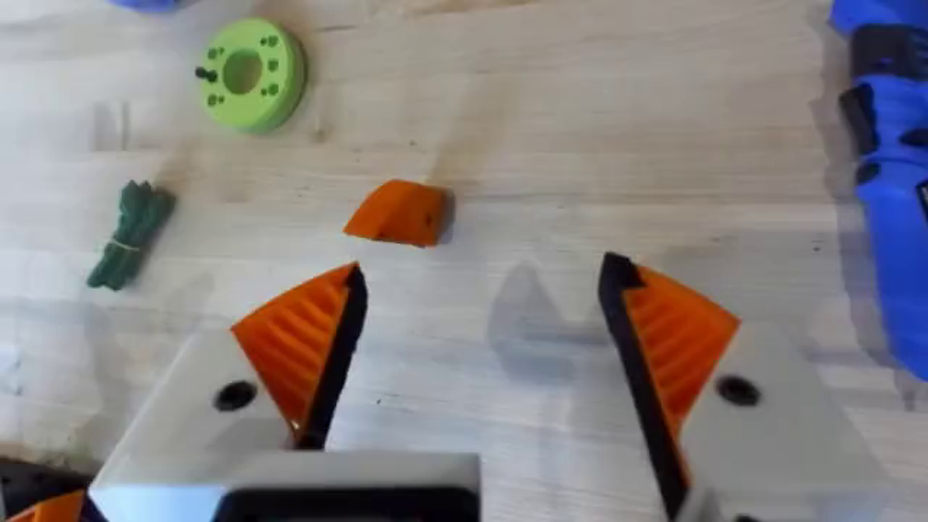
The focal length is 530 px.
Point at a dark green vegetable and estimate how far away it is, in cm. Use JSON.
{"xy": [126, 231], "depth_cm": 43.5}
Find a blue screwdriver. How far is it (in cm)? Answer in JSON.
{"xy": [885, 160], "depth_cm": 26.9}
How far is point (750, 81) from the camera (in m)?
0.323
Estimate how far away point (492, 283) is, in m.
0.360
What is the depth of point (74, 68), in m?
0.499
